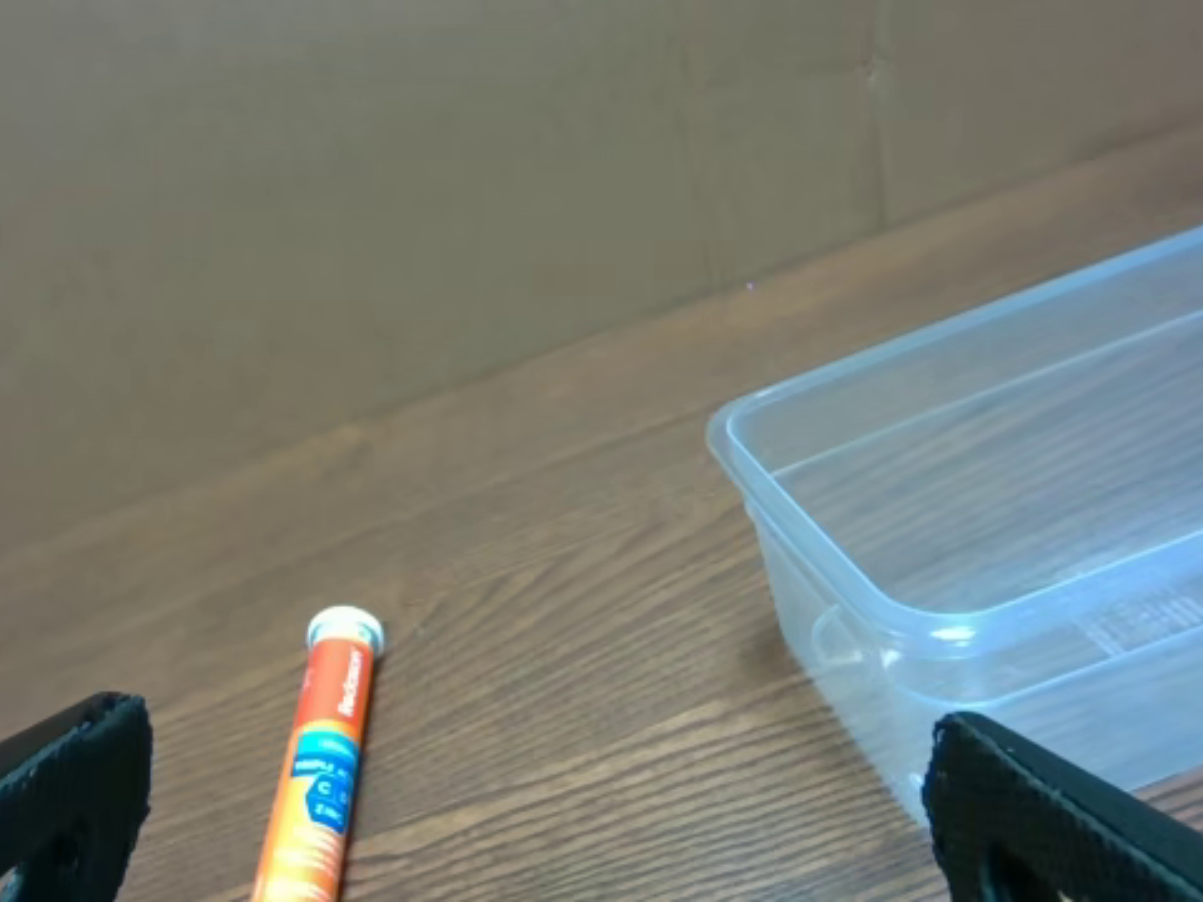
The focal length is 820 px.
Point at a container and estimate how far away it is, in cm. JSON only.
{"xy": [1038, 489], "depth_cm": 34.7}
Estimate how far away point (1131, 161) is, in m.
0.621
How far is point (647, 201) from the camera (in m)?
0.591
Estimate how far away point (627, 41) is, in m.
0.540
